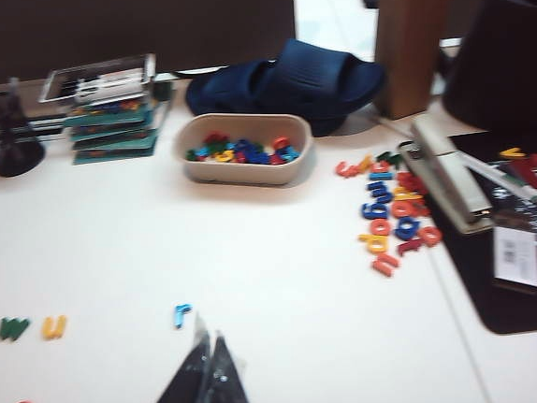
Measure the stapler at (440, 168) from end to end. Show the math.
Physical span ≈ 14.6 cm
Endpoints: (411, 131), (488, 228)
Span in pixels = sqrt((488 - 411)^2 + (228 - 131)^2) = 124 px
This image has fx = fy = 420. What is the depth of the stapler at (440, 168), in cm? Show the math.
Depth = focal length * physical span / span in pixels = 420 * 14.6 / 124 = 49.5 cm
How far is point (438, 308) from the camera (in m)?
0.420
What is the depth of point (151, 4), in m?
0.700
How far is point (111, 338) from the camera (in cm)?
44.1
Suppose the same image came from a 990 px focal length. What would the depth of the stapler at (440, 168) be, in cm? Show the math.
Depth = focal length * physical span / span in pixels = 990 * 14.6 / 124 = 116.6 cm
